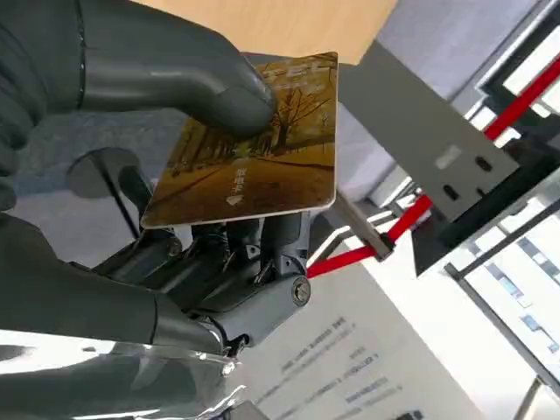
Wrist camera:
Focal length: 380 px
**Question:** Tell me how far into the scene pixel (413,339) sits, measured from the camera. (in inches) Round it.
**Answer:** 112 inches.

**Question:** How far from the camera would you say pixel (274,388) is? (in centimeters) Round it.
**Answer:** 383 centimeters.

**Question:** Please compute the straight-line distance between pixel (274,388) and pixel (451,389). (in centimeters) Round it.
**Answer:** 181 centimeters.

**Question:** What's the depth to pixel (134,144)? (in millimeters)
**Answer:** 1475 millimeters.

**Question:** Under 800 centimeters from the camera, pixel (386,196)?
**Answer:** Yes.

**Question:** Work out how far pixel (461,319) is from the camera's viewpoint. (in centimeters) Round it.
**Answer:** 315 centimeters.

